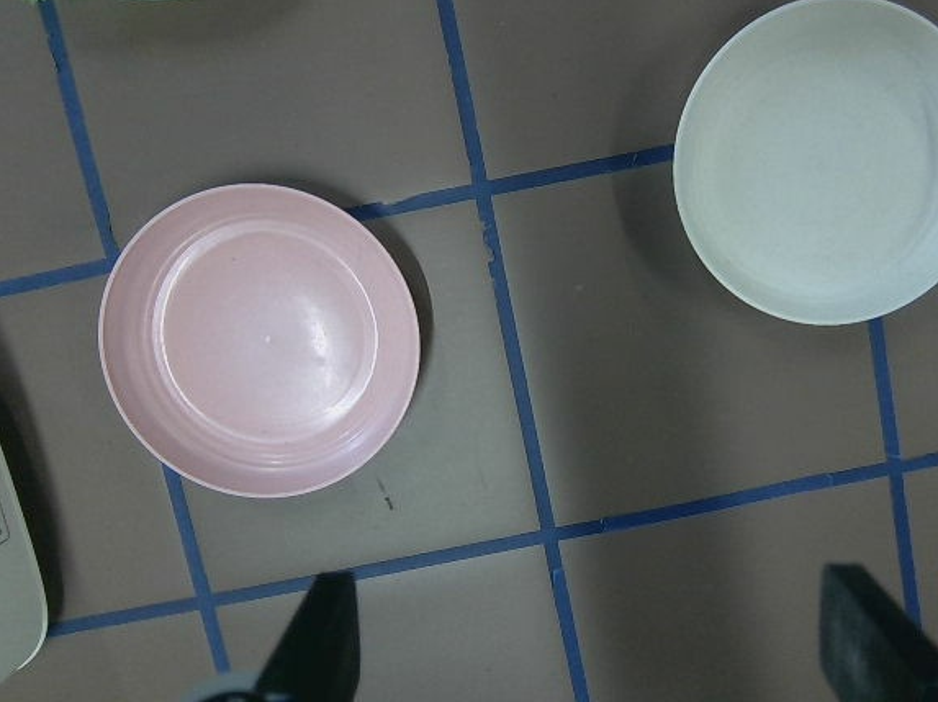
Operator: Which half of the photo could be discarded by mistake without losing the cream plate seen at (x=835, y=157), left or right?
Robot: left
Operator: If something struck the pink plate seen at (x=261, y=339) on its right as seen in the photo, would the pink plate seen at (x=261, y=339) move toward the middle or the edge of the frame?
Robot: the edge
